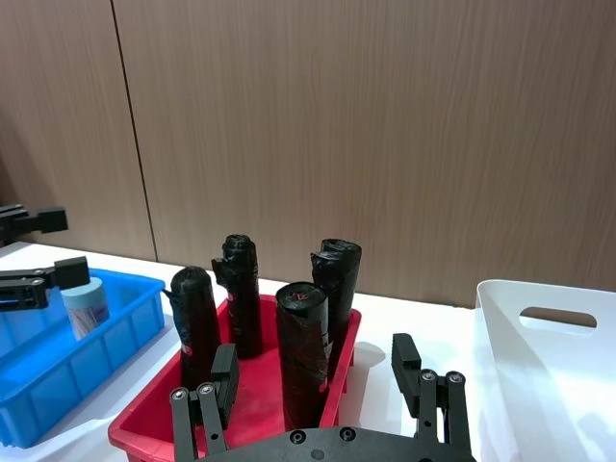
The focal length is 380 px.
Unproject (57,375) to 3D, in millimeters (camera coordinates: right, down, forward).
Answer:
(-257, 149, 388)

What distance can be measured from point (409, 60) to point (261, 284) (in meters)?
0.43

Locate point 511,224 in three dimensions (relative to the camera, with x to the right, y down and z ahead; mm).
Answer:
(291, -10, 535)

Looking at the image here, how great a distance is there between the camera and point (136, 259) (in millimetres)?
772

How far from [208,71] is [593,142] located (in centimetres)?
54.4

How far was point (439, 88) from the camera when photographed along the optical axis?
501 millimetres

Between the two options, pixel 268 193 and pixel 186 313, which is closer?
pixel 186 313

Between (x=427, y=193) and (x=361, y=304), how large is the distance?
206 millimetres

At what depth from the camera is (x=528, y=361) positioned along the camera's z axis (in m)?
0.46

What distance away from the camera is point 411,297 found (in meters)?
0.62

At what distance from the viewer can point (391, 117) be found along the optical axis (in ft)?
1.75

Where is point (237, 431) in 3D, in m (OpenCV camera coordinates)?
(-0.072, 0.208, 0.392)

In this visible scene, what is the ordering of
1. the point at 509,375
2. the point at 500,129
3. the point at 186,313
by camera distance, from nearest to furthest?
the point at 186,313, the point at 509,375, the point at 500,129

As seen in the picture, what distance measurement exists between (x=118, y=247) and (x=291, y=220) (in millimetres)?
391

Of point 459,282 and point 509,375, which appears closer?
point 509,375

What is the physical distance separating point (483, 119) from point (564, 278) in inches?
10.16

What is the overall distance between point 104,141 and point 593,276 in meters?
0.83

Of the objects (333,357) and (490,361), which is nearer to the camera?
(490,361)

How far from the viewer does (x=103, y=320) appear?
51.2 centimetres

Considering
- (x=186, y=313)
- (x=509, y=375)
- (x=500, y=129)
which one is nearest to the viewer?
(x=186, y=313)

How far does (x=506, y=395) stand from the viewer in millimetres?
430

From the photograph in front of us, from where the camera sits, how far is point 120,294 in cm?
56.3

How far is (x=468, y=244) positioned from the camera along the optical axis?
1.853 ft
